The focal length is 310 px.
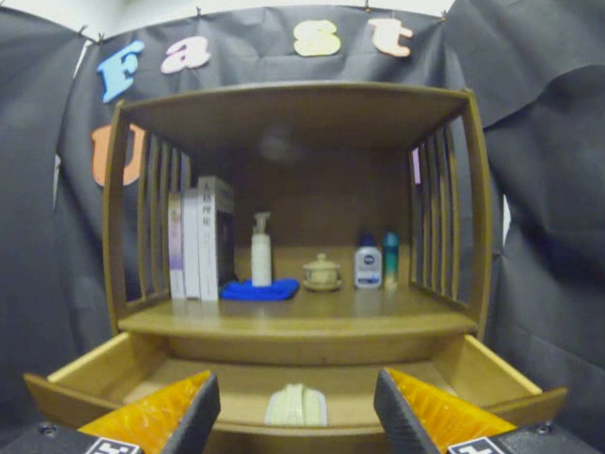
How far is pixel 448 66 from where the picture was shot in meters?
1.124

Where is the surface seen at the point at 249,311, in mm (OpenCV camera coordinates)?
(-89, 161, 500)

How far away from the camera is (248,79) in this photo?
1.173m

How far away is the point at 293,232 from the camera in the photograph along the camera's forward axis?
74.9 centimetres

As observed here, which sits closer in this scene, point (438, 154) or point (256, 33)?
point (438, 154)

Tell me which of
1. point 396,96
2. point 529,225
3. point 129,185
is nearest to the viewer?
point 396,96

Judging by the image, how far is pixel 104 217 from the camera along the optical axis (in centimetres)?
39.5

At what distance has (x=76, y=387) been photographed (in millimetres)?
245

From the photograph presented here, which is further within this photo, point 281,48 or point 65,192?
point 281,48

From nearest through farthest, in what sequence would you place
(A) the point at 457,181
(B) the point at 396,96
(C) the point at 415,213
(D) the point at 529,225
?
(B) the point at 396,96 < (A) the point at 457,181 < (C) the point at 415,213 < (D) the point at 529,225

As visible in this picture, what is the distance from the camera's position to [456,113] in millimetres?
454

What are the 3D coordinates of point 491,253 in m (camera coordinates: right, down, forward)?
(0.259, 0.036, 0.371)

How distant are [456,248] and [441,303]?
0.391 feet

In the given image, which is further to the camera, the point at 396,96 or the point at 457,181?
the point at 457,181

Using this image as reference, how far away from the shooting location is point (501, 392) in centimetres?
24.5

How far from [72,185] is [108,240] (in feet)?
3.163

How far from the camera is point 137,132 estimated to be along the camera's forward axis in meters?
1.072

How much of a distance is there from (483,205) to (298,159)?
0.478m

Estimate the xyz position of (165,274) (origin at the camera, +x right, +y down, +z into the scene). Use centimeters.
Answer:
(-28.5, 10.7, 59.7)

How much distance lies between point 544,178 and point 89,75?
1887 mm

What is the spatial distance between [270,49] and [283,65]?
13.0cm

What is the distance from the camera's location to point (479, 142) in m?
0.389

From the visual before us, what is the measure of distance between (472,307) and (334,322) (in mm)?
210
